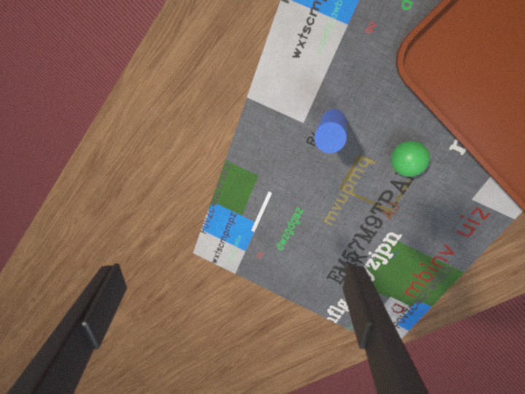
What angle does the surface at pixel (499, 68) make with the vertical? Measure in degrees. about 90°
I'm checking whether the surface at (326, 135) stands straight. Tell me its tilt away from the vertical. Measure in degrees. about 90°
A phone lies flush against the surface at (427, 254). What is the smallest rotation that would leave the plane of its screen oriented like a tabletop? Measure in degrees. about 0°
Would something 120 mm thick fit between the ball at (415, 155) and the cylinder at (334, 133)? no
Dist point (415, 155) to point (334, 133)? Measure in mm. about 103 mm
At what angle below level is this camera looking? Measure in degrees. about 62°
